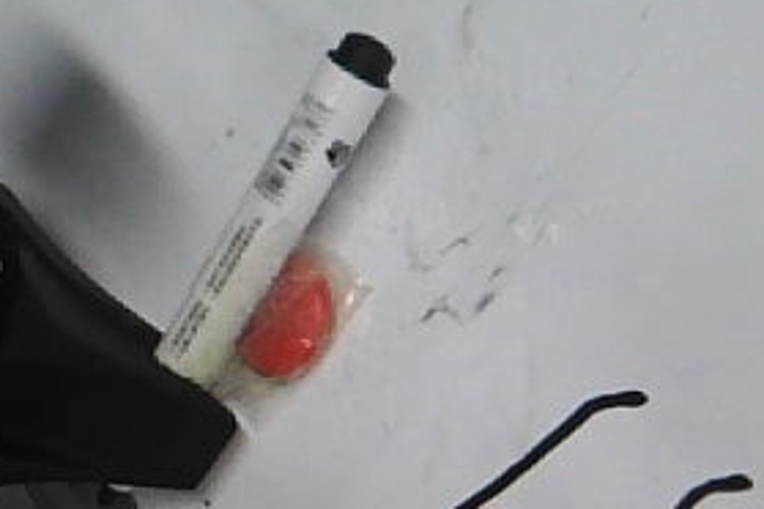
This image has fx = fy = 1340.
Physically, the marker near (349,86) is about 3 in in length.
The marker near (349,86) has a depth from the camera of 12 in.
